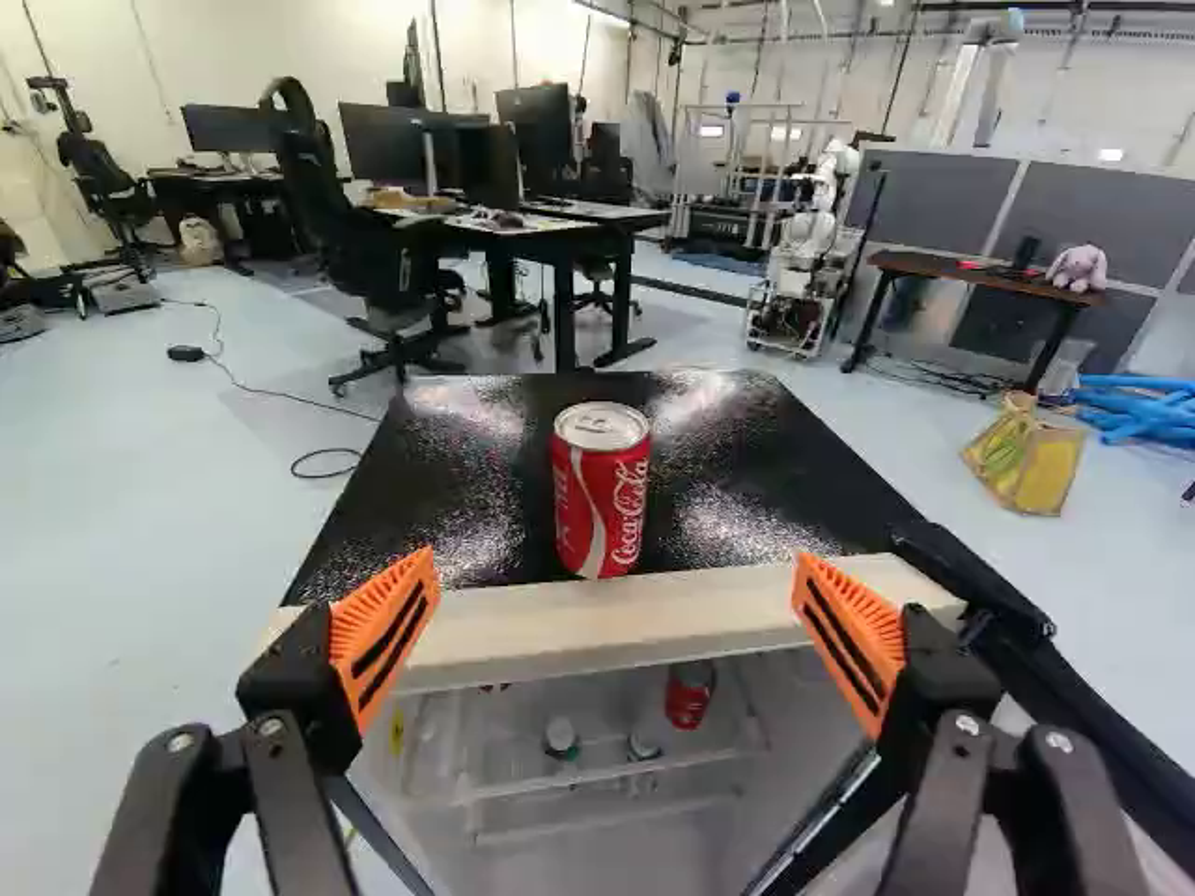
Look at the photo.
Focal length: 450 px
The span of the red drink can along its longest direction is 11cm.
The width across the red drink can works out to 6cm.
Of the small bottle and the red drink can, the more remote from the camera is the small bottle.
